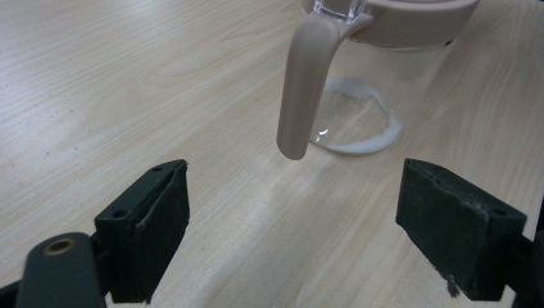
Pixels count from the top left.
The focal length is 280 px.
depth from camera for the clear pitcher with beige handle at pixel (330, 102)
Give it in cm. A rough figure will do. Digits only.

21

